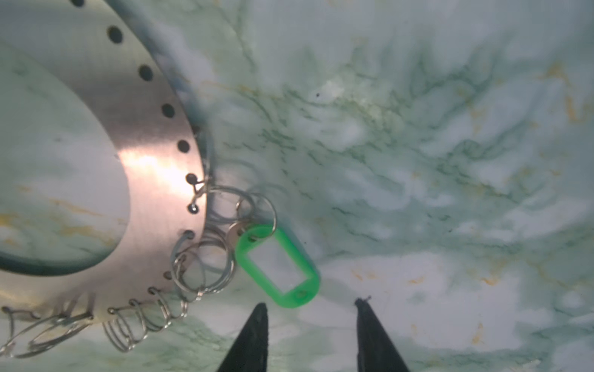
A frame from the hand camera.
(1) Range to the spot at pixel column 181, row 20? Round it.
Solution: 8 centimeters
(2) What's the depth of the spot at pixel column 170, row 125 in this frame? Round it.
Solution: 9 centimeters
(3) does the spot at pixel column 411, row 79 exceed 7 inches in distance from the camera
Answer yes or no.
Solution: No
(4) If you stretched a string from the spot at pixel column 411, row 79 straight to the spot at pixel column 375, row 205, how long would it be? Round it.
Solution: 5 centimeters
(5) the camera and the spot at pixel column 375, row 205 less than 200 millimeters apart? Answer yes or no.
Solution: Yes
